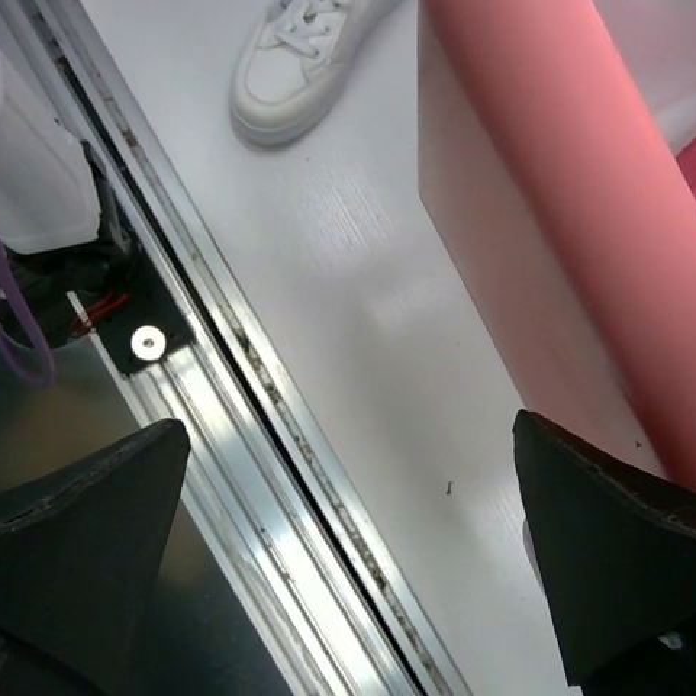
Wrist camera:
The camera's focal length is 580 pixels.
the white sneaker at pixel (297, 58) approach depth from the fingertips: 394 millimetres
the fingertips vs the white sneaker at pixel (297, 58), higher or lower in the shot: lower
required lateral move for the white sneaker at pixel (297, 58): left
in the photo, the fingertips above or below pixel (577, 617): above
